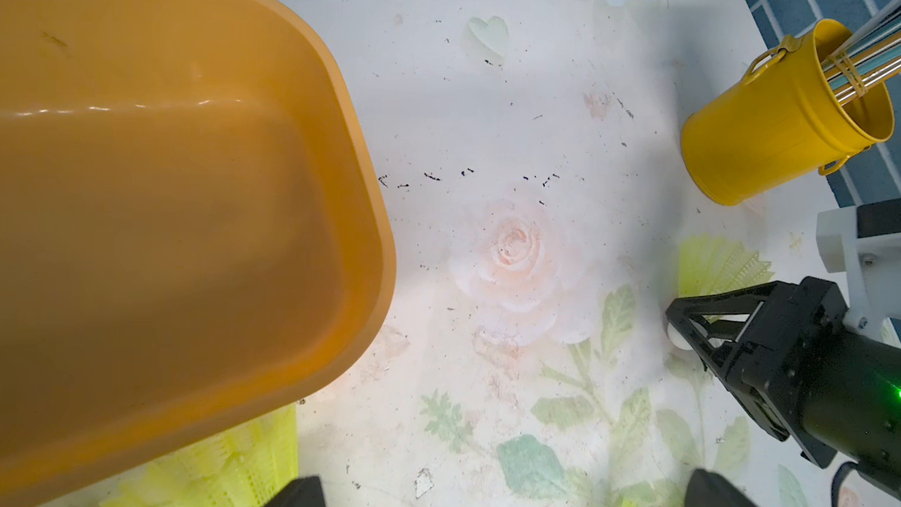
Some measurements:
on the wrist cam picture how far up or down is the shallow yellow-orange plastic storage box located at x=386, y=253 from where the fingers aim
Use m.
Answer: Up by 0.006 metres.
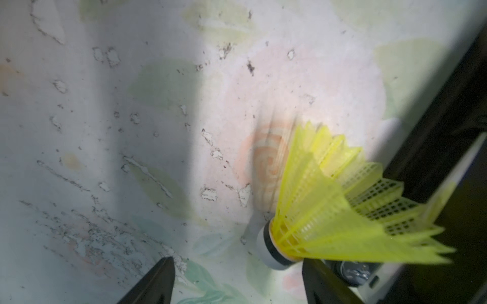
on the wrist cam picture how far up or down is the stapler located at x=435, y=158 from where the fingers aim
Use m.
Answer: Up by 0.050 metres.
